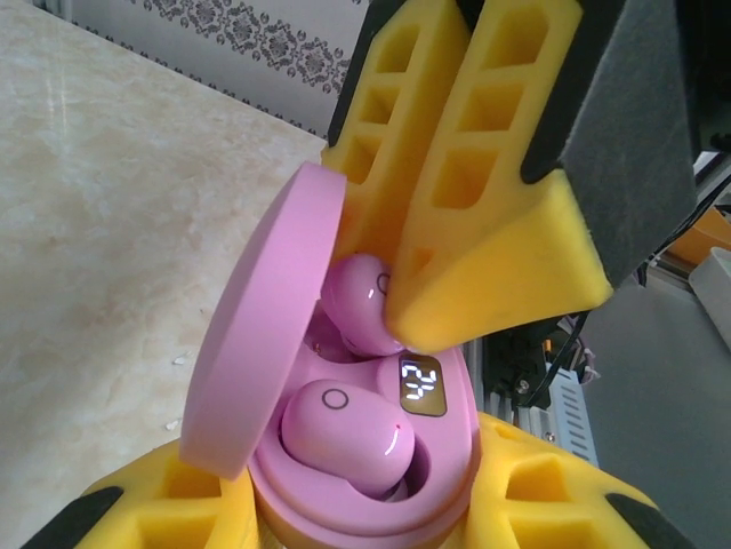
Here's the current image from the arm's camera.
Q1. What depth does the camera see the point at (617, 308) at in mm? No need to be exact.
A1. 634

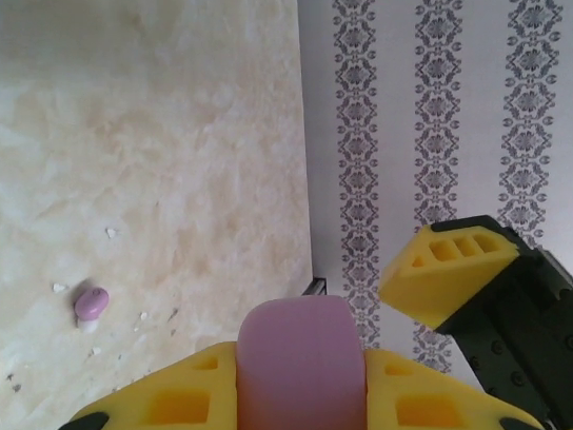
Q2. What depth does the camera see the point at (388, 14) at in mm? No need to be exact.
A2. 659

